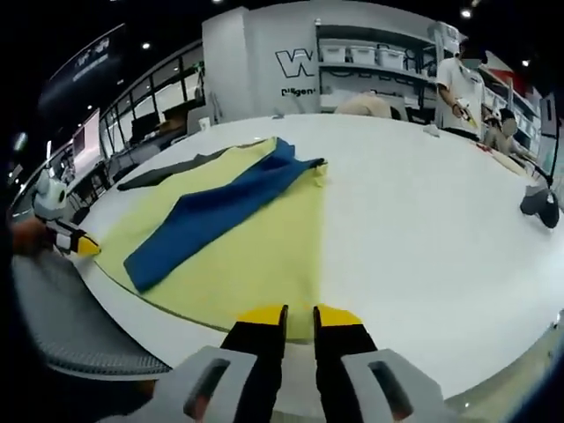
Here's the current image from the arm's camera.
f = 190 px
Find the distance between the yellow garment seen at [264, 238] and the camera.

19.3 centimeters

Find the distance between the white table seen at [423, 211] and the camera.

20.9 centimeters

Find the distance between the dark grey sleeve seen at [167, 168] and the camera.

44.6 centimeters

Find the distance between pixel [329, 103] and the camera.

182.7 centimeters

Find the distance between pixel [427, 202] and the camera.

22.6 centimeters

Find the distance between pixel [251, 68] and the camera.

199.6 centimeters

